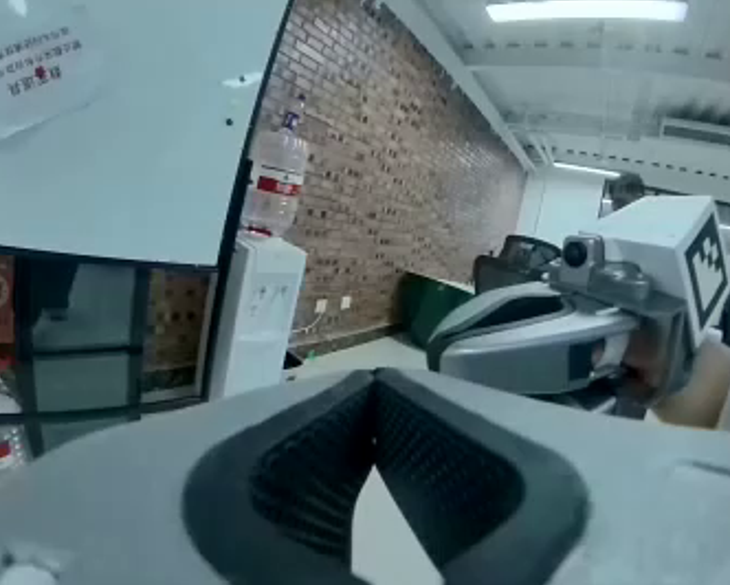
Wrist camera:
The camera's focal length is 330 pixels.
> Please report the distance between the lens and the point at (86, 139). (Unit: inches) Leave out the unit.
21.7
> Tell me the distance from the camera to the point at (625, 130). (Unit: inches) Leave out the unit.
115.6
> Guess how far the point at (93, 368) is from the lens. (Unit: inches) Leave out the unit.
34.7
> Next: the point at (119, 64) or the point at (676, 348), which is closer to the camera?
point at (676, 348)
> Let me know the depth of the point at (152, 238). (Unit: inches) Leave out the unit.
29.3
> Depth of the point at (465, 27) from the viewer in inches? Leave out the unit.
89.5
